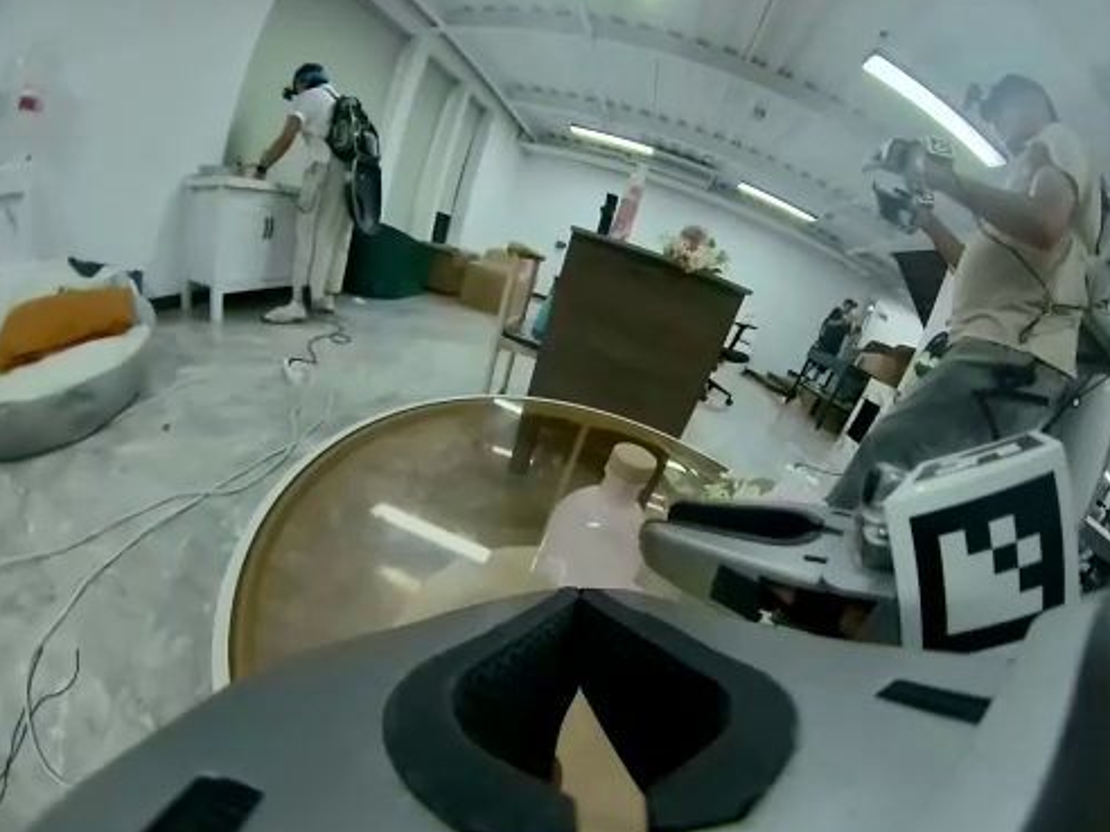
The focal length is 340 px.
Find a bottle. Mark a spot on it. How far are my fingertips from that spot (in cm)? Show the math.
Where the fingertips would meet: pixel (598, 578), depth ≈ 11.0 cm
Bottle: pixel (589, 524), depth ≈ 22.7 cm
Forward = object depth - fingertip depth = 22.7 - 11.0 = 11.7 cm
Right of the fingertips ≈ 0.2 cm
Down from the fingertips ≈ 1.7 cm
Distance = √(forward² + right² + down²) = √(11.7² + 0.2² + 1.7²) = 11.8 cm
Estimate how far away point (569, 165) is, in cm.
440.0
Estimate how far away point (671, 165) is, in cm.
415.6
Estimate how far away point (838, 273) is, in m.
4.511
